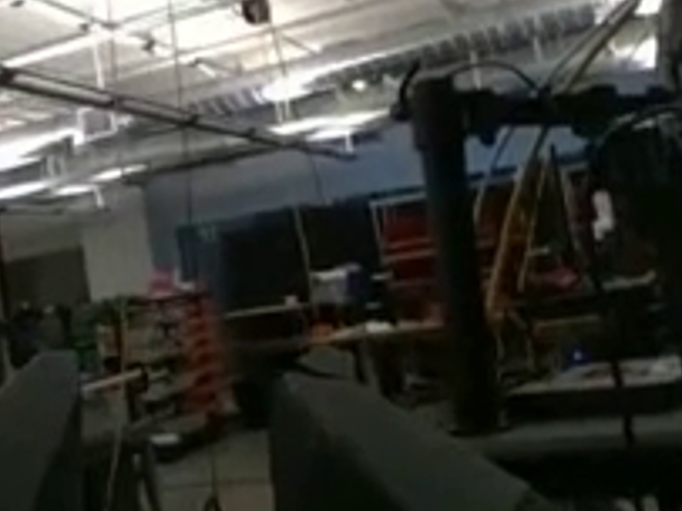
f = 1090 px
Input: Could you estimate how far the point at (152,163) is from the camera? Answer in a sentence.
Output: The photo places the point at (152,163) at a depth of 5.47 metres.
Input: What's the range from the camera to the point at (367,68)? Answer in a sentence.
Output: Along the camera's viewing axis, the point at (367,68) is 5.67 metres out.
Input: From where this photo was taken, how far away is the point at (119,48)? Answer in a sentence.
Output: From the lens, the point at (119,48) is about 5.42 metres away.
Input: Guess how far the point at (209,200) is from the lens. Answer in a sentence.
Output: The distance from the camera to the point at (209,200) comes out to 5.48 metres.
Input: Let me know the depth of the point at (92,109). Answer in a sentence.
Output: From the lens, the point at (92,109) is about 5.37 metres away.
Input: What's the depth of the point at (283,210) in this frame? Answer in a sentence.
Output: The photo places the point at (283,210) at a depth of 5.52 metres.
